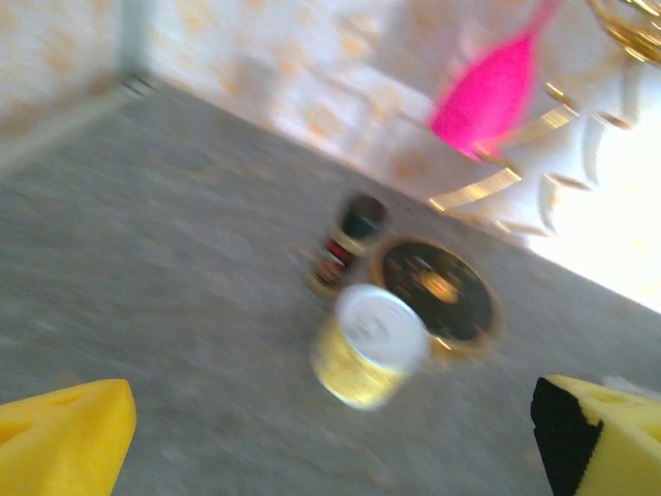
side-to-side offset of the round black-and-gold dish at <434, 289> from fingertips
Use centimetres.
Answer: 11.3 cm right, more or less.
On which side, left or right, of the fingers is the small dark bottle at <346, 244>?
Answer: Right, I think.
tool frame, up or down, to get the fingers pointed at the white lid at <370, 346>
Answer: Move down.
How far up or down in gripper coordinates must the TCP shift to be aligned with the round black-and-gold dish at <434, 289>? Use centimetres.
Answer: You'd move 16.2 cm down.
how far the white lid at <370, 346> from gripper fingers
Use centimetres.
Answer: The gap is 21.6 cm.
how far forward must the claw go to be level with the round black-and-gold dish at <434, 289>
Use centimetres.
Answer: 31.3 cm ahead.
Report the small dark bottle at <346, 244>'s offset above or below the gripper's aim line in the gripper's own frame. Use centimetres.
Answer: The gripper should go 8.2 cm down.
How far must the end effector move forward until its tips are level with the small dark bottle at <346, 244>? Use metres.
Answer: 0.258 m from the fingertips.
